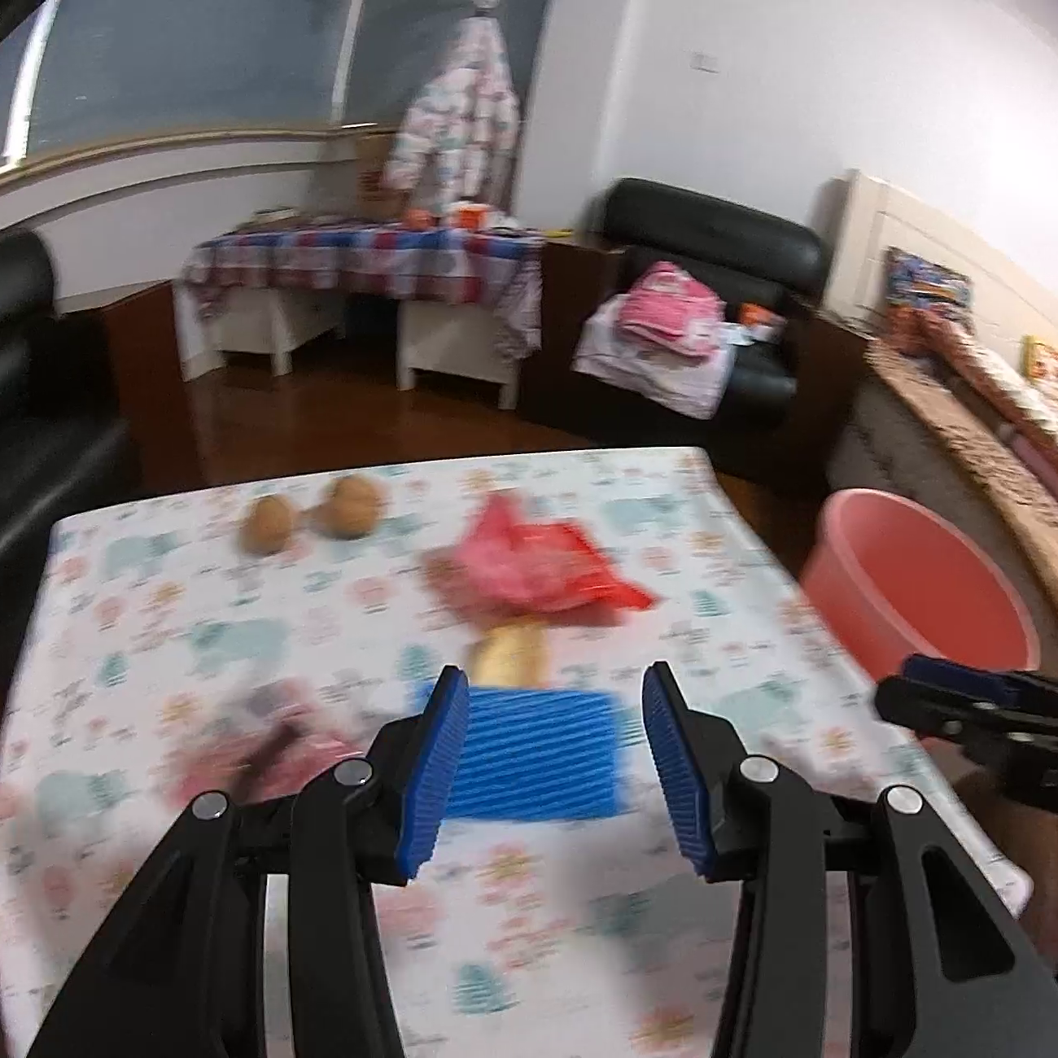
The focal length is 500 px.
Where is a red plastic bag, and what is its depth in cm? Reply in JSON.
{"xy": [538, 567], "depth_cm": 26.5}
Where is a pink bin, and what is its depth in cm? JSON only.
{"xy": [895, 578], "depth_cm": 41.2}
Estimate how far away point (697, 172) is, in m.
1.400
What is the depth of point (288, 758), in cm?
15.3
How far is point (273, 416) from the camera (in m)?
1.326
